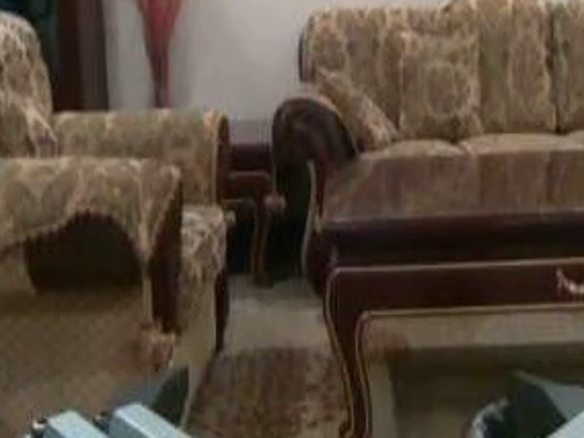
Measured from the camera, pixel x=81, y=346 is 161.4cm away.
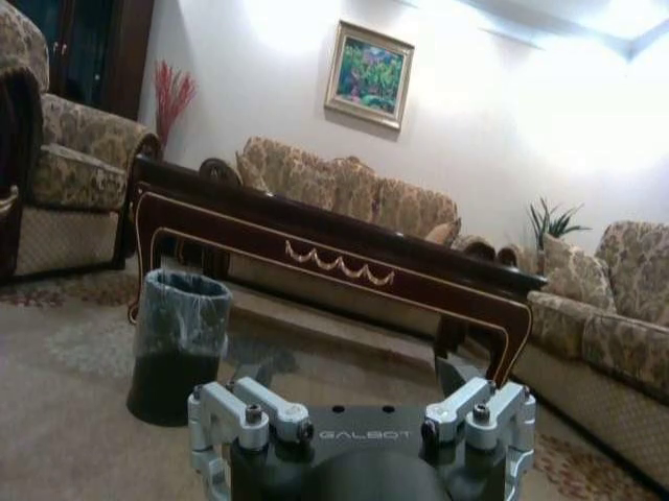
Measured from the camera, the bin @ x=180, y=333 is 82.2cm away.
